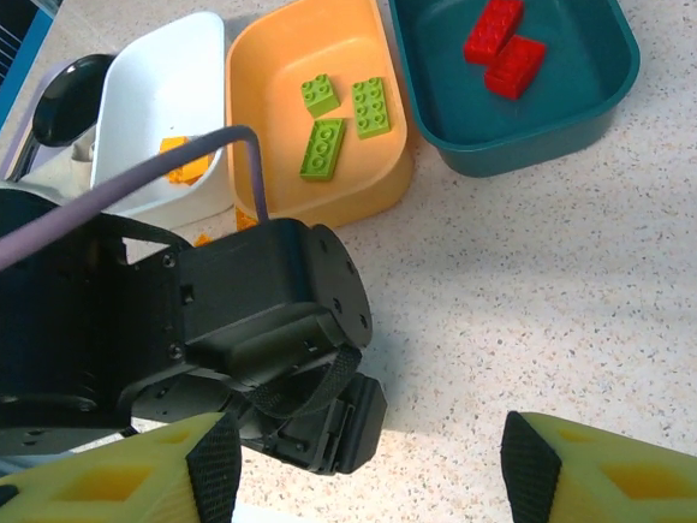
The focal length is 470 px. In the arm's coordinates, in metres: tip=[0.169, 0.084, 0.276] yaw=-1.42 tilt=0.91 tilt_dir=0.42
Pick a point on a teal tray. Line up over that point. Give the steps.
Teal tray: pixel (584, 40)
Going straight down, the gripper lands at: (497, 451)
Error right in the image ~ 0.116 m
Error up in the image ~ 0.329 m
Image right, in the arm's axes = (cos(yaw), sin(yaw)) = (cos(-1.42), sin(-1.42)) = (0.150, -0.989)
Image up, in the arm's axes = (-sin(yaw), cos(yaw)) = (0.989, 0.150)
Move = error right * image right + error up * image up = 0.116 * (0.150, -0.989) + 0.329 * (0.989, 0.150) = (0.343, -0.065) m
Target = tip + move = (0.169, 0.084) + (0.343, -0.065) = (0.512, 0.019) m
Distance to move = sqrt(0.343**2 + (-0.065)**2) = 0.349 m
Lined up before moving (within 0.02 m)? 0.349 >= 0.02, so no
